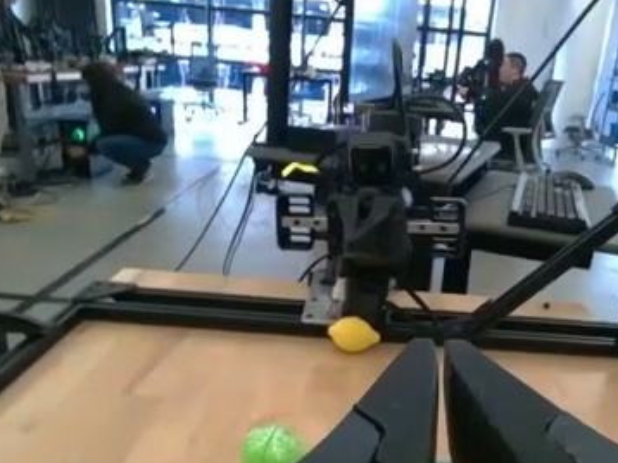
Seen from my wrist camera, is the light green round toy at (x=271, y=446) above or below my line, and how far (cm)? A rough figure will do.

23 cm down in the tool frame.

Give me the side offset to the light green round toy at (x=271, y=446), measured from the fingertips. (Unit: cm) A rough figure will do.

For the light green round toy at (x=271, y=446): 11 cm to the left.

The light green round toy at (x=271, y=446) — depth (cm)? A rough figure will do.

45 cm, roughly.

